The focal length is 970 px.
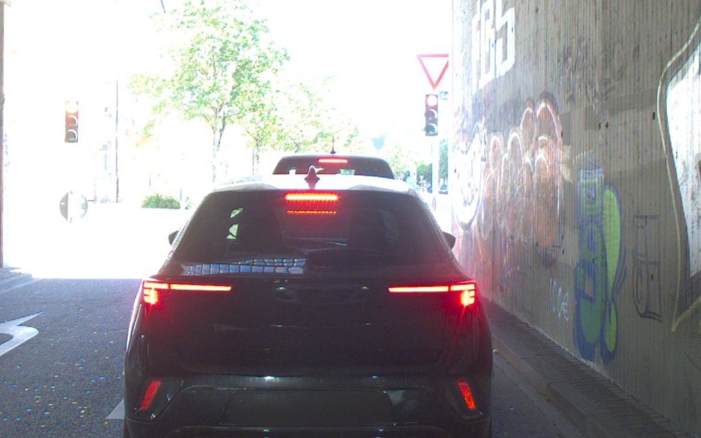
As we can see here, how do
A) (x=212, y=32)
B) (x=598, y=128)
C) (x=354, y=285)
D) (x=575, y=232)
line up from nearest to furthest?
(x=354, y=285) → (x=598, y=128) → (x=575, y=232) → (x=212, y=32)

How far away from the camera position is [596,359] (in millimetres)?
7728

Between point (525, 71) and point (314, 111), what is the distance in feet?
223

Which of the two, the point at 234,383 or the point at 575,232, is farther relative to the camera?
the point at 575,232

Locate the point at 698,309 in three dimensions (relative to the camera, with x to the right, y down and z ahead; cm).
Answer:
(203, 50, 568)

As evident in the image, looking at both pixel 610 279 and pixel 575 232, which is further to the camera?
pixel 575 232

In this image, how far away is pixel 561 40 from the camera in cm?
880

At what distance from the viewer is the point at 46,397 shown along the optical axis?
688 cm

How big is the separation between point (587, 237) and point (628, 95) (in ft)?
4.81

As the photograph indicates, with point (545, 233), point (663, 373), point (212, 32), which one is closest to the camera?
point (663, 373)

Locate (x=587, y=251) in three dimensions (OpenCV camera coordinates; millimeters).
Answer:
(1949, 255, 8010)

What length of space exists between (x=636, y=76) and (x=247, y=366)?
3810 millimetres

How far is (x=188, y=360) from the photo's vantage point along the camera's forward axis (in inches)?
171

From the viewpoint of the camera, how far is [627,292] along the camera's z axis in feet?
22.6

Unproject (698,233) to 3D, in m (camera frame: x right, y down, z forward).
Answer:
(2.03, 0.08, 5.69)

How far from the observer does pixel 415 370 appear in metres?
4.28

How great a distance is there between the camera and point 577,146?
833 centimetres

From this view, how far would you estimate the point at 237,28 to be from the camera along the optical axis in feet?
186

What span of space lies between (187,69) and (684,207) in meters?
49.6

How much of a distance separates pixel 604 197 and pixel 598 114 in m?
0.65

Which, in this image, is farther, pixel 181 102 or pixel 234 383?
pixel 181 102

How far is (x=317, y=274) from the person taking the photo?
4277 mm

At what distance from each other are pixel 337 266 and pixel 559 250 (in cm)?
494
